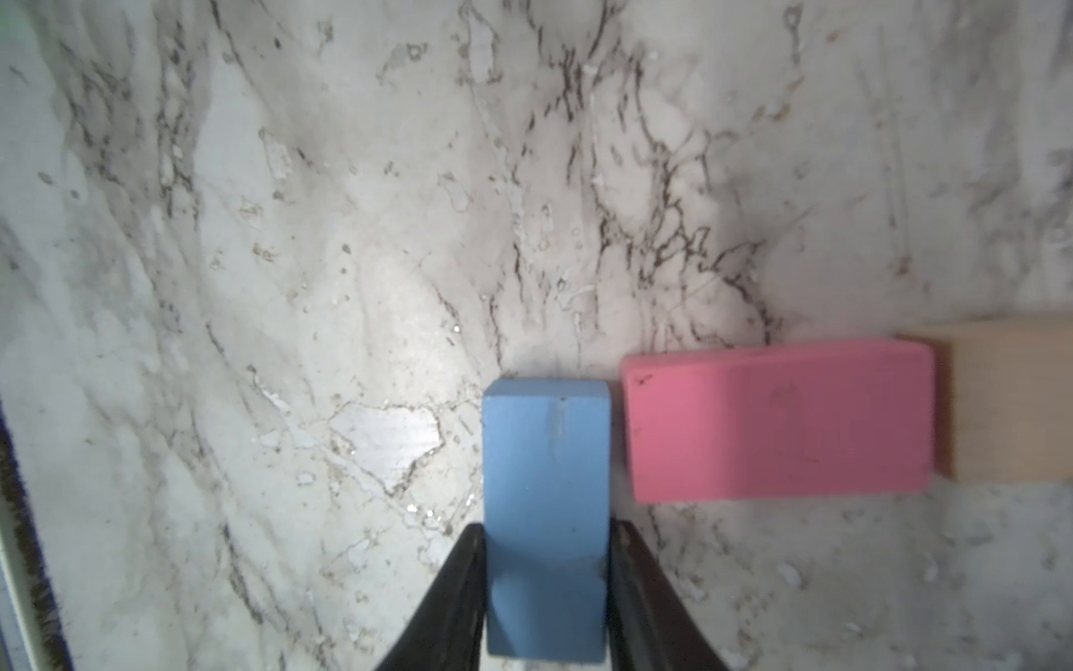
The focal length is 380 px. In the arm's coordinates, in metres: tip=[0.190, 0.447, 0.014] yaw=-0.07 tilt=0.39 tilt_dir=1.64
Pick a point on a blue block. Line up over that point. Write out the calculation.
Blue block: at (545, 417)
Going straight down, the gripper lands at: (541, 547)
Offset right in the image ~ 0.002 m
Offset up in the image ~ 0.034 m
Image right, in the arm's axes = (cos(yaw), sin(yaw)) = (cos(-0.07), sin(-0.07)) = (0.998, -0.070)
Image up, in the arm's axes = (-sin(yaw), cos(yaw)) = (0.070, 0.998)
Move = offset right * image right + offset up * image up = 0.002 * (0.998, -0.070) + 0.034 * (0.070, 0.998) = (0.004, 0.034) m
Goal = tip + move = (0.190, 0.447) + (0.004, 0.034) = (0.194, 0.481) m
Distance to move = sqrt(0.004**2 + 0.034**2) = 0.034 m
Lined up before the move (within 0.02 m)? 0.034 >= 0.02, so no
